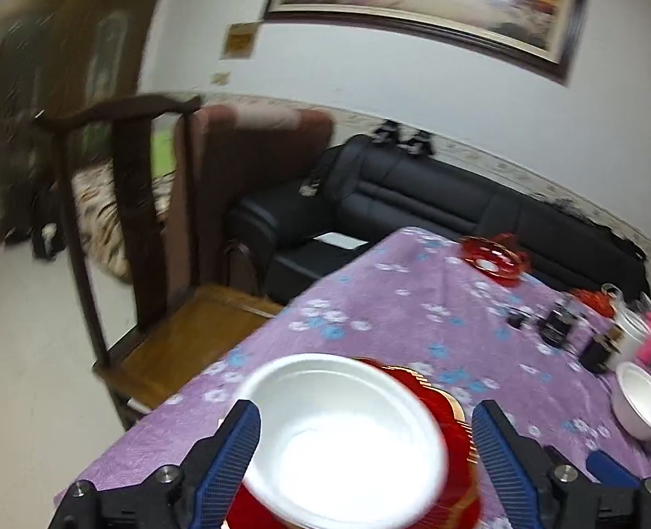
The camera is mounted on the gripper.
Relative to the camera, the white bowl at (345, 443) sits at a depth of 20 cm.
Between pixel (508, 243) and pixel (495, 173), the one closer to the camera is pixel (508, 243).
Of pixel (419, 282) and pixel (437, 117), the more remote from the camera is pixel (437, 117).
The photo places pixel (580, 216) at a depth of 139 cm.
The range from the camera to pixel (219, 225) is 142 cm.
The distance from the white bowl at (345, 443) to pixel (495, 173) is 179 cm.
